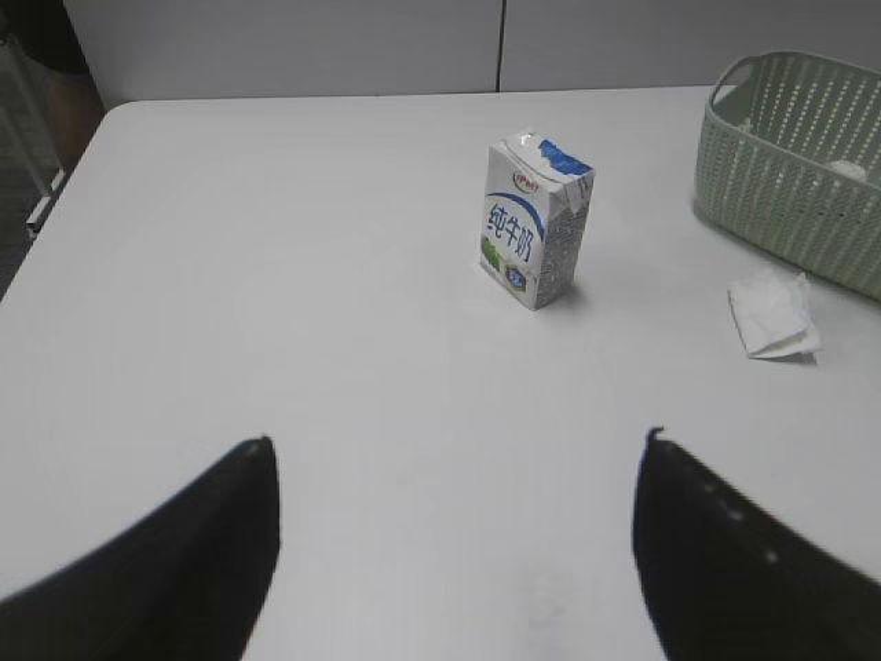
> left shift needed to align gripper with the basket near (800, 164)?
No
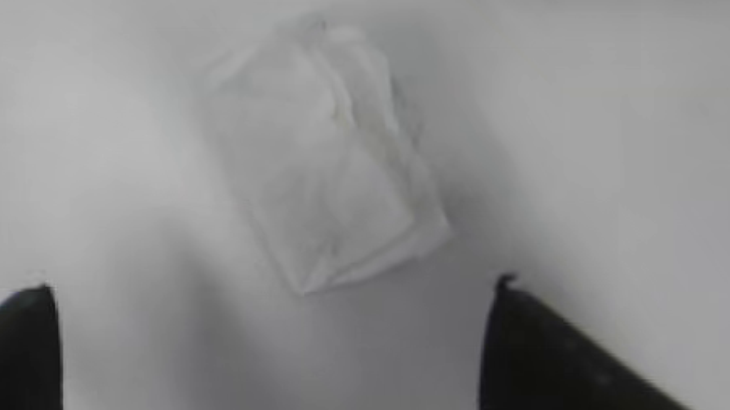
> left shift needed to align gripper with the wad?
No
